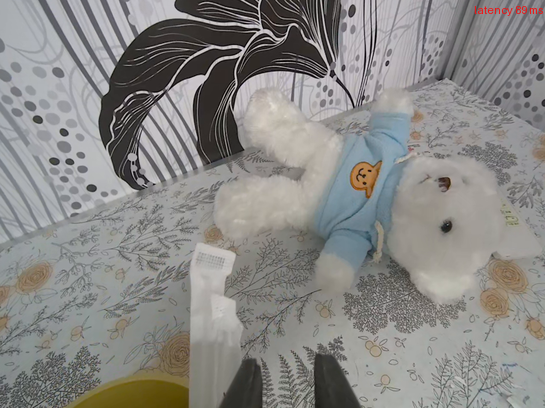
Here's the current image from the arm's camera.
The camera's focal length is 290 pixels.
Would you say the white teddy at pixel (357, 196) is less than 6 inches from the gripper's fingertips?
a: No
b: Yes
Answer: a
